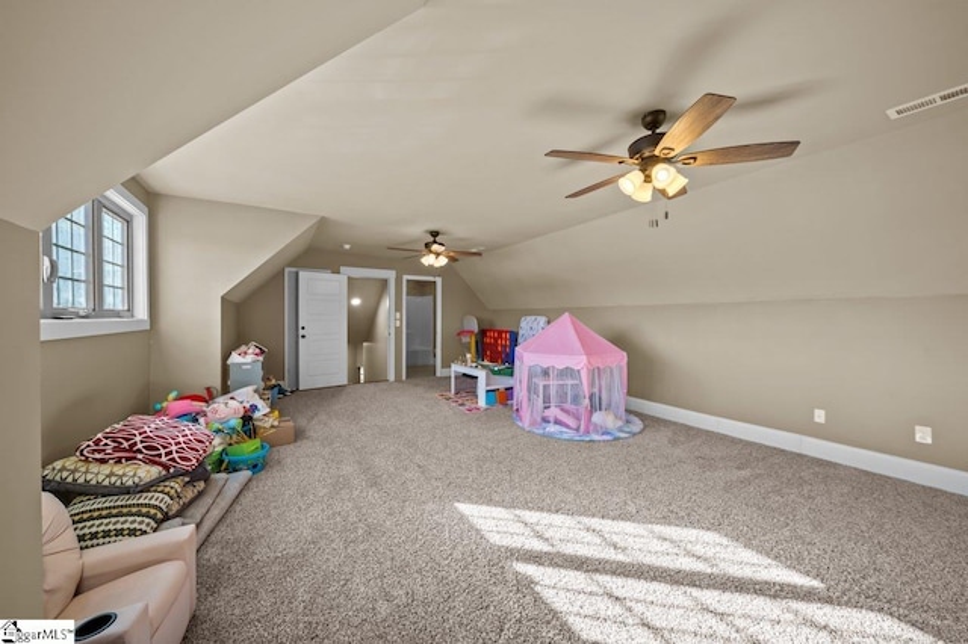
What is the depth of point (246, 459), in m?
2.959
